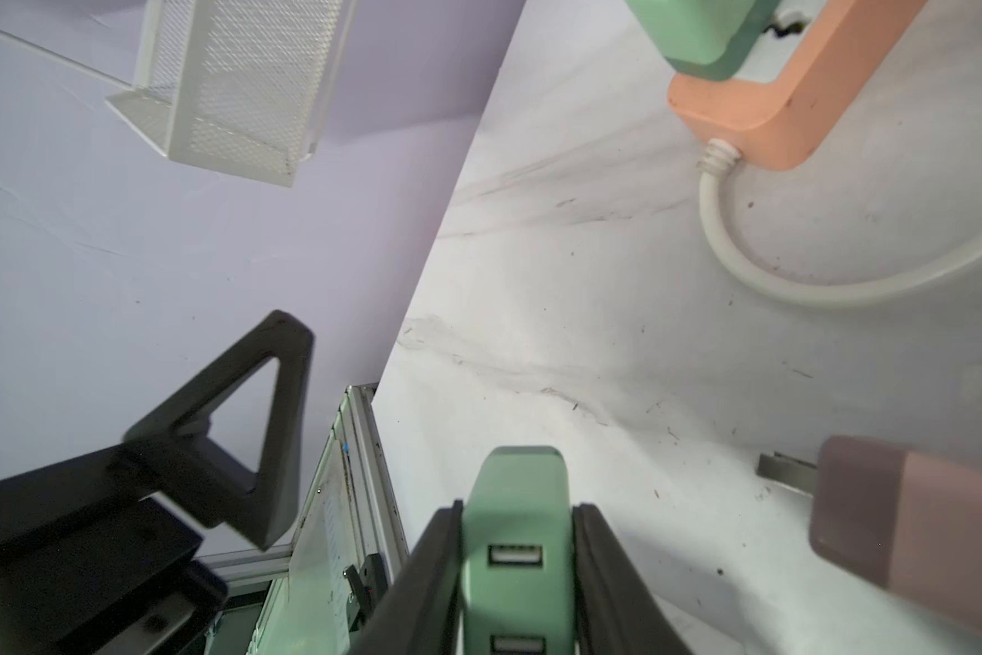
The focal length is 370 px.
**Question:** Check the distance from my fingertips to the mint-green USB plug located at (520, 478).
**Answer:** It measures 1cm.

